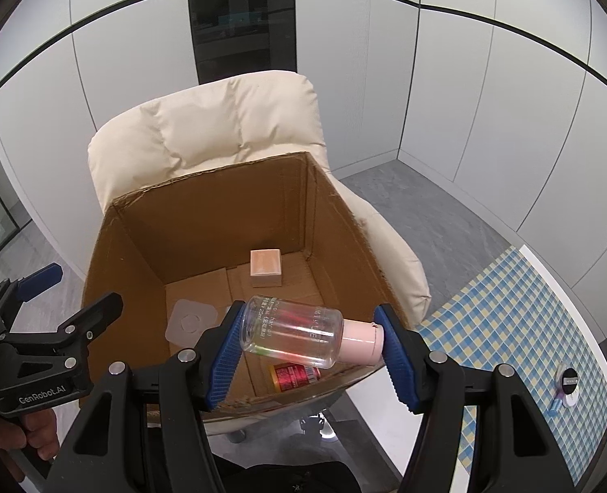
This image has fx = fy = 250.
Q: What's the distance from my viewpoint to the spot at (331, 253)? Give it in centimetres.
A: Roughly 35.5 centimeters.
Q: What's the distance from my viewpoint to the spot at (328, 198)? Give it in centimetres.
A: Roughly 30.8 centimeters.
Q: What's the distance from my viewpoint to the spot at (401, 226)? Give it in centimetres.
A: Roughly 110.8 centimeters.
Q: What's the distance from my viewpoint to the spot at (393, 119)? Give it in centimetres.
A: Roughly 124.1 centimeters.
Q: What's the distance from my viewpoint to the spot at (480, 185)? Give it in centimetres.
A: Roughly 105.7 centimeters.
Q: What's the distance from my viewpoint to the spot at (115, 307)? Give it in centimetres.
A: Roughly 12.1 centimeters.
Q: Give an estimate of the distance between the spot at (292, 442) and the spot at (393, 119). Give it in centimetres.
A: Roughly 156.8 centimeters.
